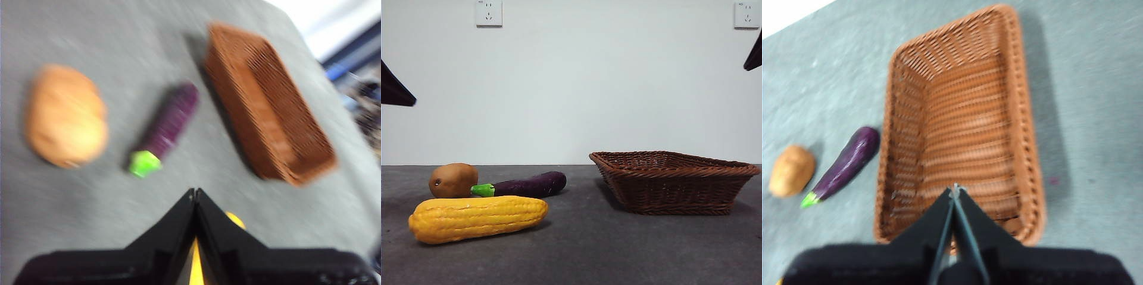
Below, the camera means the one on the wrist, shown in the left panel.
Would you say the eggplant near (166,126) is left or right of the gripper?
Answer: It's left for the eggplant near (166,126).
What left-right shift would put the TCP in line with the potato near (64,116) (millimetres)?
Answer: My estimate is 109 mm left.
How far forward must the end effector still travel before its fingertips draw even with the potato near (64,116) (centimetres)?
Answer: 10.6 cm forward.
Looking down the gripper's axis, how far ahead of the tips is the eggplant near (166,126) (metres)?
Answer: The eggplant near (166,126) is 0.185 m ahead.
